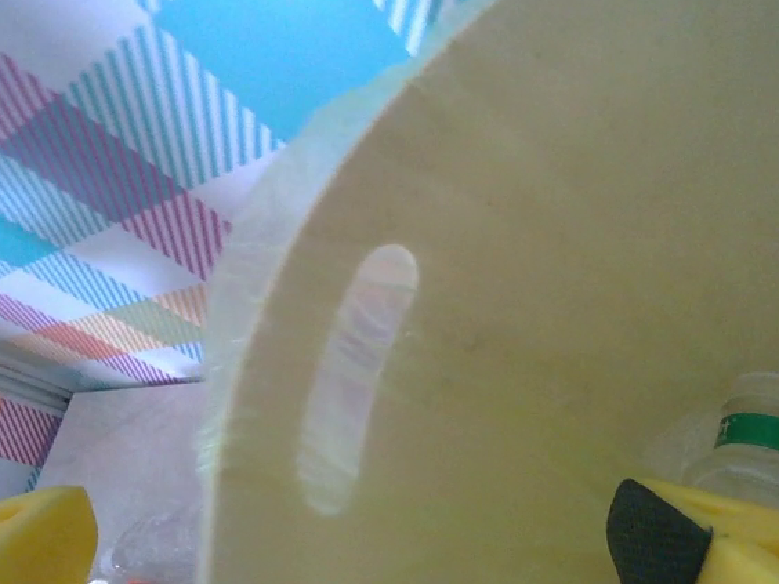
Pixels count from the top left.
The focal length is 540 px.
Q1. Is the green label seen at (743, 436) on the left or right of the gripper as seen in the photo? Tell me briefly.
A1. Going by the photo, right.

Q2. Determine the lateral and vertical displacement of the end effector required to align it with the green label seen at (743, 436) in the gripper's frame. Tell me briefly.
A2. Shift 8.3 inches to the right and 4.6 inches down.

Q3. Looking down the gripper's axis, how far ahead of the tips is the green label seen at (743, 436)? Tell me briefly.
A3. About 6.3 inches along the axis.

